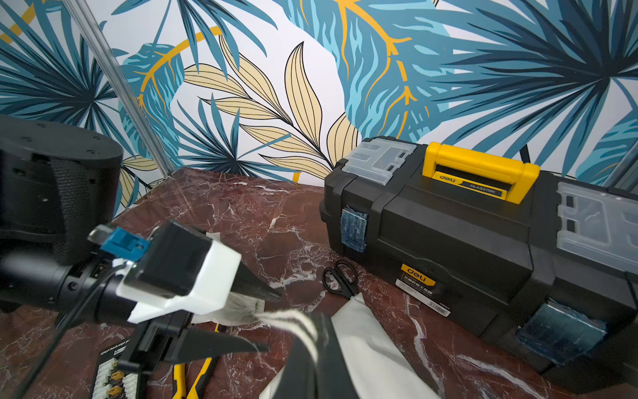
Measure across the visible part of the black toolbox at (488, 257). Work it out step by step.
True size ≈ 23.7 cm
Endpoints: (467, 329), (518, 161)
Apparent size = sqrt((518 - 467)^2 + (329 - 161)^2) = 176 px
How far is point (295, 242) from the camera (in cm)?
51.6
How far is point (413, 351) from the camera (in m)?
0.340
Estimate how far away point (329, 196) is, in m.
0.392
